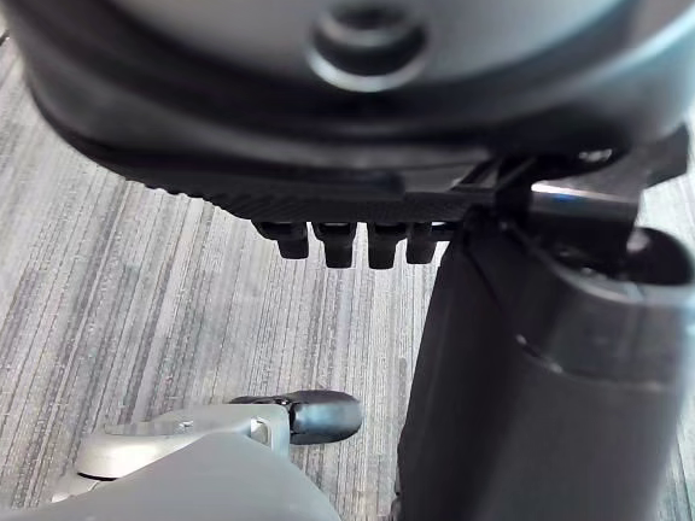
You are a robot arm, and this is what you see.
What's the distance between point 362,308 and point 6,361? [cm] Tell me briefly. I'd say 52.8 cm.
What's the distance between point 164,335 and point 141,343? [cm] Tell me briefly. I'd say 3.3 cm.
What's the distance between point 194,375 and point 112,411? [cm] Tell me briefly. I'd say 11.9 cm.
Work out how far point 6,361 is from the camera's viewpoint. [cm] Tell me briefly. 52.9 cm or so.
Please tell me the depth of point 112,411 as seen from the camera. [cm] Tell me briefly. It's 52.4 cm away.
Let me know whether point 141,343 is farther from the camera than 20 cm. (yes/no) yes
